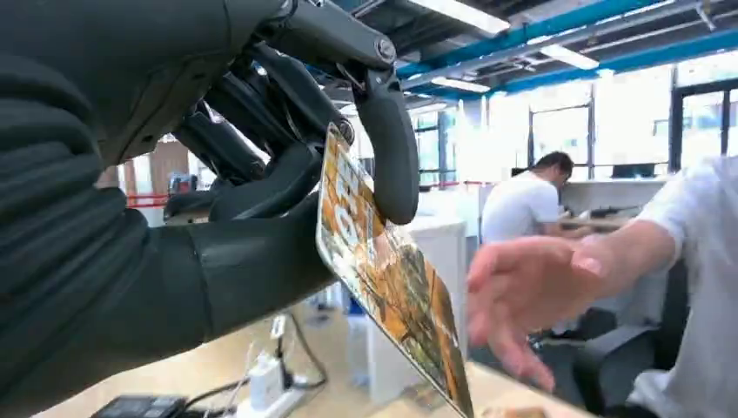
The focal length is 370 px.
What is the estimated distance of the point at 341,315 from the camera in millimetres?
855

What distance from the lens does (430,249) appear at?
0.534 m
